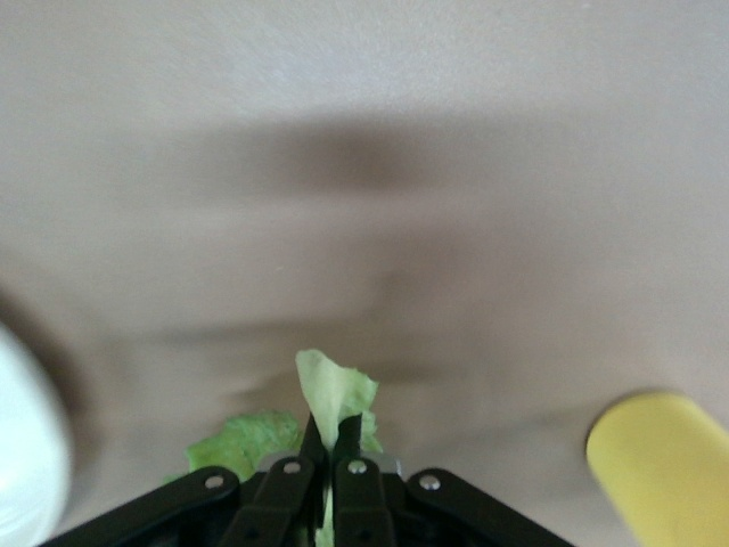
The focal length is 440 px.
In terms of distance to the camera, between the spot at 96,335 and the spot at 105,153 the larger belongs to the spot at 96,335.
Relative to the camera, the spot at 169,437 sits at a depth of 237mm.
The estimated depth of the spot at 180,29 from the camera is 171mm.
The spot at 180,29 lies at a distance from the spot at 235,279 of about 106mm.
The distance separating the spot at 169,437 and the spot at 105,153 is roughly 149mm.
